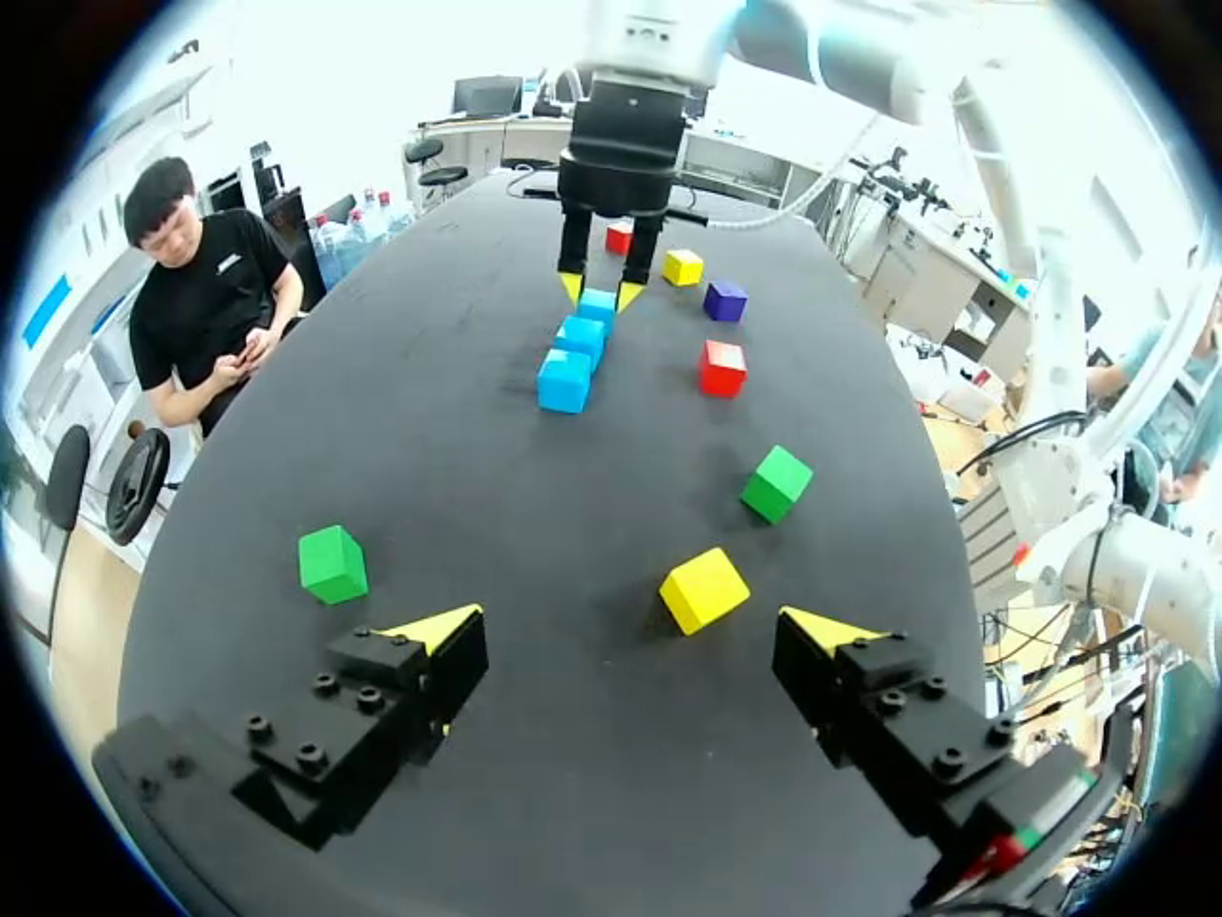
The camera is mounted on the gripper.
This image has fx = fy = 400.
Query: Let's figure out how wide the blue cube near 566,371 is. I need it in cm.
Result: 4
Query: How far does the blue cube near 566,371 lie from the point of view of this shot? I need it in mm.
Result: 258
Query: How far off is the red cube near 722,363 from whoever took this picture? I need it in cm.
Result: 28
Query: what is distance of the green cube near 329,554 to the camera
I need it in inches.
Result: 6
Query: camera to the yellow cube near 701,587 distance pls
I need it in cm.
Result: 18
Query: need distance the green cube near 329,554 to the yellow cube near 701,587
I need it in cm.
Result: 19
